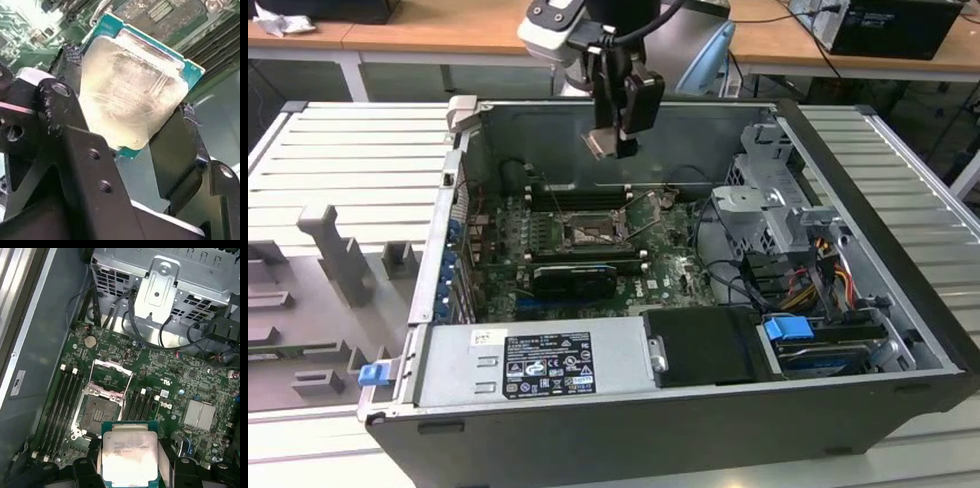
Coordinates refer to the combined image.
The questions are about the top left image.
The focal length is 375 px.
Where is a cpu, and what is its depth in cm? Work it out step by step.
Position in the image: (134, 82)
Endpoints: (84, 49), (169, 117)
Span in pixels = √((169 - 84)² + (117 - 49)²) = 109 px
True span ≈ 4.4 cm
Distance from the camera = focal length · true span / span in pixels = 375 · 4.4 / 109 = 15.1 cm
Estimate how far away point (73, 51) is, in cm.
14.0
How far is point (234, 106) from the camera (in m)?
0.312
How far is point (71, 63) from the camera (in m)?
0.135
